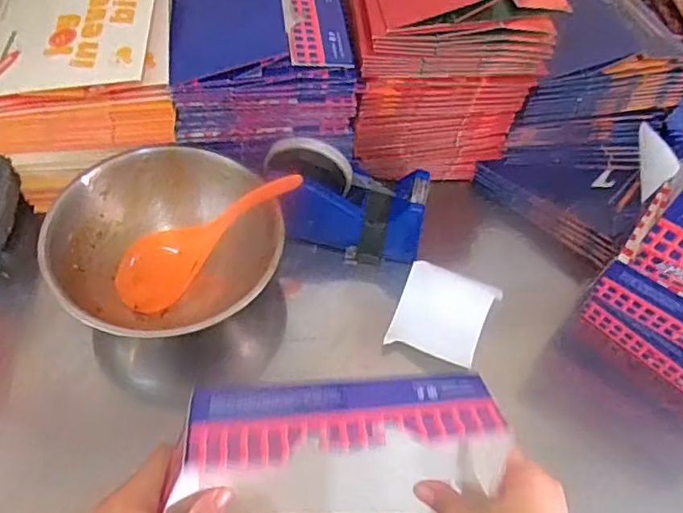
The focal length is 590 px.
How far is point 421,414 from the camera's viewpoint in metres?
0.336

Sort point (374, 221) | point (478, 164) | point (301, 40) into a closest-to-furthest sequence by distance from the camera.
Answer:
point (301, 40)
point (374, 221)
point (478, 164)

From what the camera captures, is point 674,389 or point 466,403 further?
point 674,389

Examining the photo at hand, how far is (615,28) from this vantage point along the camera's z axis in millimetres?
572

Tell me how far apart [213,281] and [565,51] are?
0.402 meters

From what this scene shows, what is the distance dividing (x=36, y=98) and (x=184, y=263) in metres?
0.180

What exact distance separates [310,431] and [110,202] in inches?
13.02

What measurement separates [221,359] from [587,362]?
0.373 meters

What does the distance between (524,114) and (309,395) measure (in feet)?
1.292

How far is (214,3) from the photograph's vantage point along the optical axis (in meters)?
0.602

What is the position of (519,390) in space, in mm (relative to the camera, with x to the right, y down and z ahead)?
(209, 157, 689)

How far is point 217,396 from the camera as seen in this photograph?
1.104ft

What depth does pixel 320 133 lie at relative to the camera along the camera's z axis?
0.562 metres

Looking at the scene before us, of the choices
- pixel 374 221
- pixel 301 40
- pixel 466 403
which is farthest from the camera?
pixel 374 221

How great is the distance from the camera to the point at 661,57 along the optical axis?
1.878ft

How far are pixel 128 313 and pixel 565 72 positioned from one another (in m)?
0.463

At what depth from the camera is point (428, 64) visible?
52.6cm

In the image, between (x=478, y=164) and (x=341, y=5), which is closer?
(x=341, y=5)

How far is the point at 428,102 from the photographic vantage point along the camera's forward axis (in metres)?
0.558

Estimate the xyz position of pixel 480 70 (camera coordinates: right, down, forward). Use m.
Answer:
(0.127, -0.170, 0.539)

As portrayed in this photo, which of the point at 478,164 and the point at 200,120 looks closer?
the point at 200,120

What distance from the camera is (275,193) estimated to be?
0.522m

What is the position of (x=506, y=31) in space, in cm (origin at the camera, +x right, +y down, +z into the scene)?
(14.3, -19.5, 51.0)
